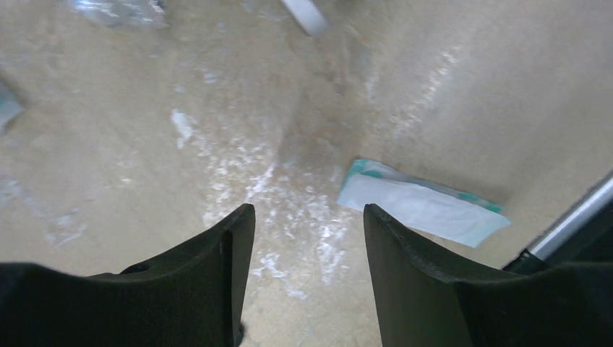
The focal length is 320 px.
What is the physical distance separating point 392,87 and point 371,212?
0.065 meters

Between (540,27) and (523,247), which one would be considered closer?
(540,27)

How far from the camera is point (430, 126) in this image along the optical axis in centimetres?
16.1

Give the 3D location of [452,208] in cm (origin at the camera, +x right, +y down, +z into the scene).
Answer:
(7.6, 1.6, 17.1)

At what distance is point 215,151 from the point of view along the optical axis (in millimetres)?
172

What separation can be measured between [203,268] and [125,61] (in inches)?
5.10

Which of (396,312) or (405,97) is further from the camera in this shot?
(405,97)

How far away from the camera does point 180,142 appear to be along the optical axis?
171mm

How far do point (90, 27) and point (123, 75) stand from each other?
2.5 cm

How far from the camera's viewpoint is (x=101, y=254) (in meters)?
0.203

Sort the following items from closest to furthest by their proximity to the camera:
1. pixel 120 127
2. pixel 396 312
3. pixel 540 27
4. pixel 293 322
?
1. pixel 396 312
2. pixel 540 27
3. pixel 120 127
4. pixel 293 322

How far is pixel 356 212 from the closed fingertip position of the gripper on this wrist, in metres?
0.043

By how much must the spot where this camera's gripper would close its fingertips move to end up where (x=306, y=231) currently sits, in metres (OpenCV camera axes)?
(-0.002, 0.017, 0.039)

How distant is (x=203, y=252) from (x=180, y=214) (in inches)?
4.39

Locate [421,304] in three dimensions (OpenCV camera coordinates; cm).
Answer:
(2.6, 3.0, 7.4)

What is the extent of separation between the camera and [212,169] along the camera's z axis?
0.176m

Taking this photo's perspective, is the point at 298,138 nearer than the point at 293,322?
Yes

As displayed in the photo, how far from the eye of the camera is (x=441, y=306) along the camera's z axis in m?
0.062

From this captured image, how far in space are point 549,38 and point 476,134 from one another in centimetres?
5.2

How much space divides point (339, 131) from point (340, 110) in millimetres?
11

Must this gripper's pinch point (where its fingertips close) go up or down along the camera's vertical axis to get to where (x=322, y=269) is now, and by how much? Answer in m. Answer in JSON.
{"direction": "down", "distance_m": 0.042}

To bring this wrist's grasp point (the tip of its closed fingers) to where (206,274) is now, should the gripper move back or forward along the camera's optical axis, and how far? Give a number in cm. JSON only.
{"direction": "back", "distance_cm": 6.8}

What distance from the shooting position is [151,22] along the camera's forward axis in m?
0.148

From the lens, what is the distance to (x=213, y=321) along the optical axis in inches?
3.44

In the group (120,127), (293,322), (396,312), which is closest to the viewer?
(396,312)

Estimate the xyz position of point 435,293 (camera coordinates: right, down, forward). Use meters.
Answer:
(0.026, 0.024, 0.065)

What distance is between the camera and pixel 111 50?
0.154 metres
